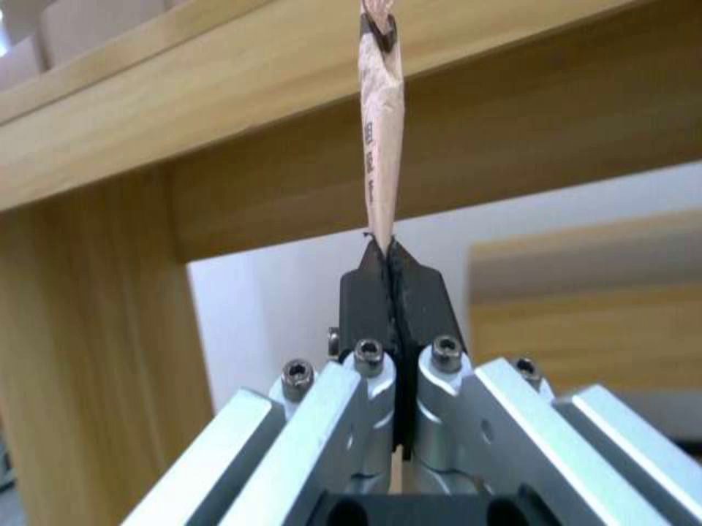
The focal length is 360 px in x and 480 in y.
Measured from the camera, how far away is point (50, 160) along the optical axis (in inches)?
14.29

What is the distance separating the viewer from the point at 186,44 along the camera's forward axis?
30.3cm

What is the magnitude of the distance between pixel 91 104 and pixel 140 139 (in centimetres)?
6.2

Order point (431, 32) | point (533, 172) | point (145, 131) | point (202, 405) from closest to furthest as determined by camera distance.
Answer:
point (431, 32) < point (145, 131) < point (533, 172) < point (202, 405)

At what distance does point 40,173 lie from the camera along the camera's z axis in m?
0.369

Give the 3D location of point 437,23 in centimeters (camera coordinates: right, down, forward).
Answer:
(5.9, -12.2, 24.4)

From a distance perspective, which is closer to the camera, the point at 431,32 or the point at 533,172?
the point at 431,32

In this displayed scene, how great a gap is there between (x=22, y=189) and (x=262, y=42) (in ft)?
1.018

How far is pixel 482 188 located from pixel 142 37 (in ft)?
1.495

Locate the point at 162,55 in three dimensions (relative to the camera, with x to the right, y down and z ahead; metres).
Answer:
(-0.167, -0.134, 0.311)

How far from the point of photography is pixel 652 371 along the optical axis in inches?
14.21

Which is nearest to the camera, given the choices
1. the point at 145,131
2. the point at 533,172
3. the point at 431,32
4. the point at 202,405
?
the point at 431,32

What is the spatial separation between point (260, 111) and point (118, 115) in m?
0.151

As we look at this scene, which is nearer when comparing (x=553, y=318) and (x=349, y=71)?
(x=349, y=71)

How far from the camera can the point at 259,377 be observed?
3.470 ft

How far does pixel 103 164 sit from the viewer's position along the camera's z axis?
1.128 ft

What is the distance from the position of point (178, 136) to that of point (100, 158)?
9.6 cm

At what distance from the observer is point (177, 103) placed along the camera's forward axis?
31.2 cm

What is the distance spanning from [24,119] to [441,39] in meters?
0.421

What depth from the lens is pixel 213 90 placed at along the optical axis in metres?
0.301

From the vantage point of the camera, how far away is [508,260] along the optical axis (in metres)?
0.632

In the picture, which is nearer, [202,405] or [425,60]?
[425,60]

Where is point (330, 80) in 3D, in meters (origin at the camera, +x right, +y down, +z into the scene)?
(-0.016, -0.102, 0.270)
